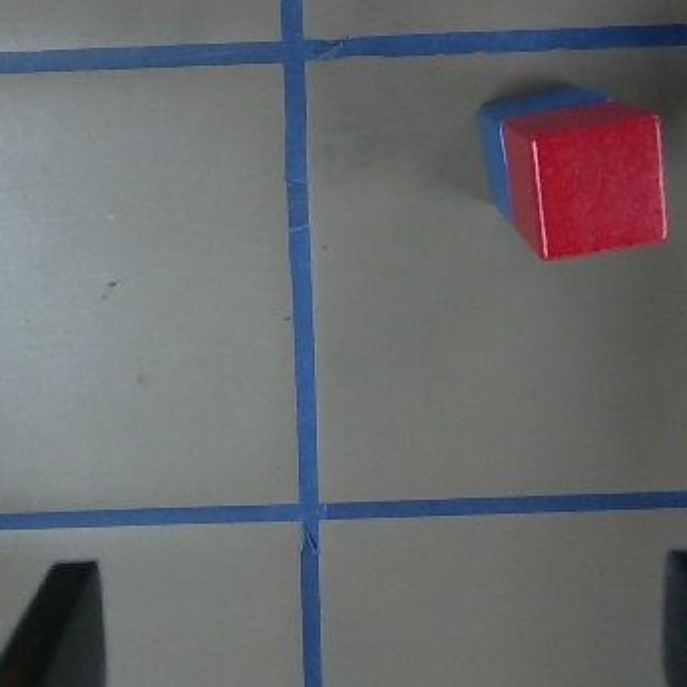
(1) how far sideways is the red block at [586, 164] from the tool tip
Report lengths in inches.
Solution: 3.6 inches right
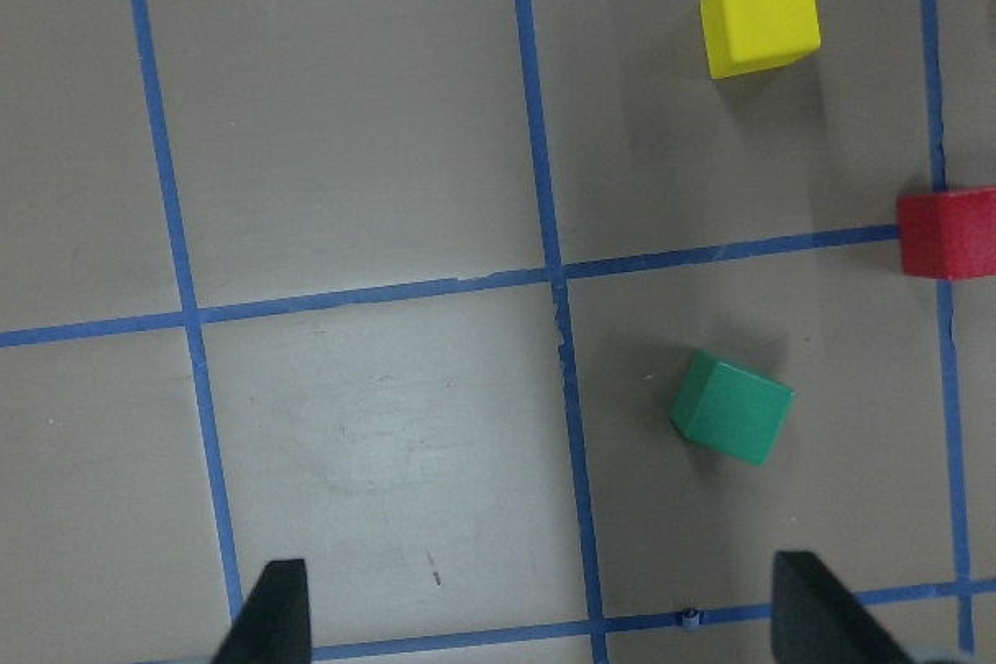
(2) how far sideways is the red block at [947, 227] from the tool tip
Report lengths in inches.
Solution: 10.0 inches right
